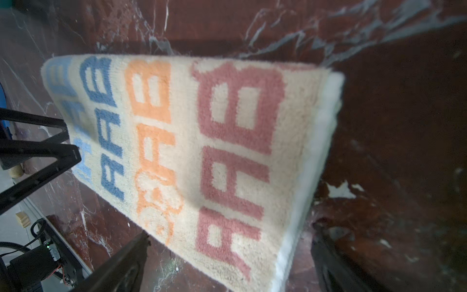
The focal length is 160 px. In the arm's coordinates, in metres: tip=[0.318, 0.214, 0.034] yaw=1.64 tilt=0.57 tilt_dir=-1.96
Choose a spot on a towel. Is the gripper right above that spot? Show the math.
Towel: pixel (202, 138)
Where the gripper would land: (232, 230)
Offset right in the picture ≈ -0.020 m
Offset up in the picture ≈ 0.053 m
Picture right, in the arm's axes = (cos(yaw), sin(yaw)) = (cos(1.64), sin(1.64)) = (-0.069, 0.998)
Picture up, in the arm's axes = (-sin(yaw), cos(yaw)) = (-0.998, -0.069)
Move = offset right * picture right + offset up * picture up = -0.020 * (-0.069, 0.998) + 0.053 * (-0.998, -0.069) = (-0.052, -0.024) m
New position = tip + move = (0.318, 0.214) + (-0.052, -0.024) = (0.266, 0.190) m
Length of the move = sqrt((-0.052)^2 + (-0.024)^2) = 0.057 m
Lined up (within 0.02 m)? 0.057 >= 0.02, so no
